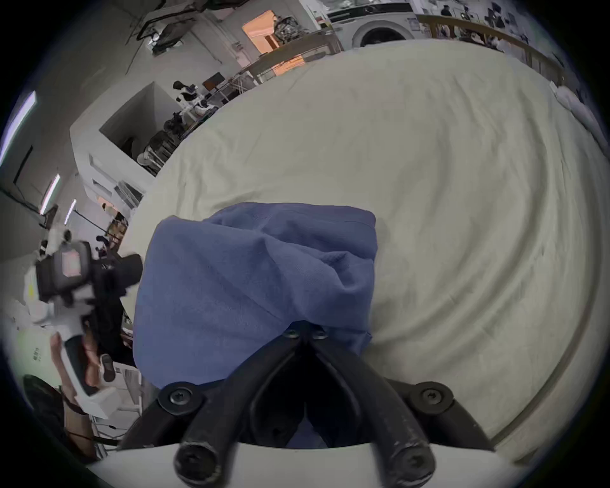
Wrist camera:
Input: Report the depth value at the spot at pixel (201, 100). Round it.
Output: 2.49 meters
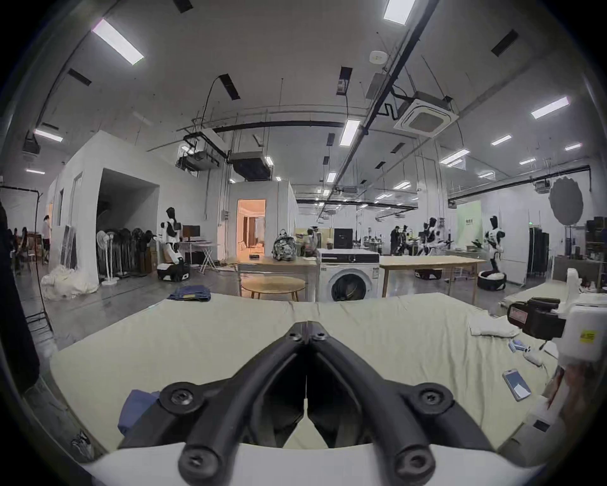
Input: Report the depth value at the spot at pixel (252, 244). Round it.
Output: 7.12 meters
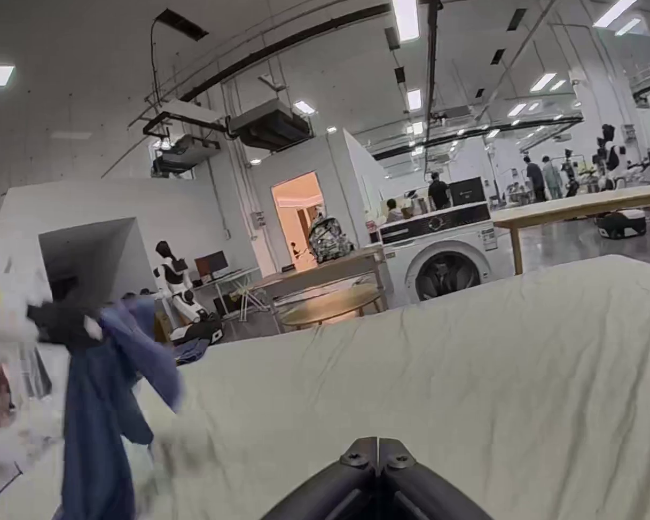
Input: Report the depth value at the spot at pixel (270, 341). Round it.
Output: 1.14 meters
